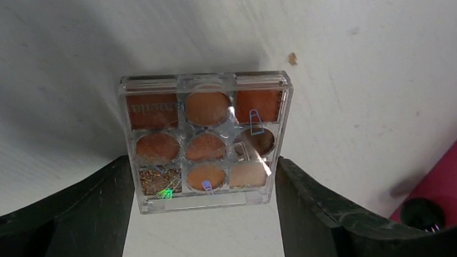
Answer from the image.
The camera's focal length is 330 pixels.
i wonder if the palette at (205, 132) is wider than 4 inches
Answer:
No.
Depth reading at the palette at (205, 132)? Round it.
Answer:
Approximately 5 inches.
